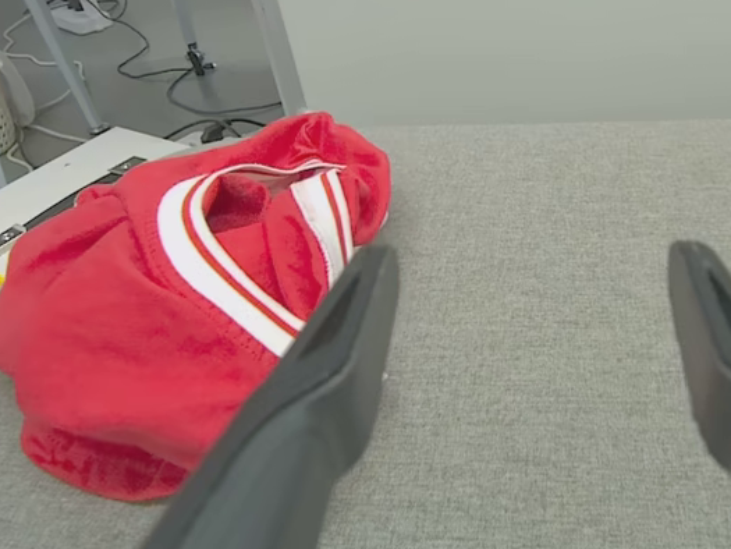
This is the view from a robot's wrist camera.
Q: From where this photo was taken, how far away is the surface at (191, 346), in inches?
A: 9.4 inches from the camera.
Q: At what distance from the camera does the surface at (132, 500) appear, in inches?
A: Depth: 10.2 inches.
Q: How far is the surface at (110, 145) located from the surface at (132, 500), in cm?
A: Somewhere around 70.5 centimetres.
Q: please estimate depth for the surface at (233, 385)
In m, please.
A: The camera is 0.234 metres from the surface at (233, 385).
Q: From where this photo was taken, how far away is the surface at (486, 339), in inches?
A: 10.7 inches from the camera.
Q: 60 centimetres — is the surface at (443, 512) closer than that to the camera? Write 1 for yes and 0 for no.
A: 1
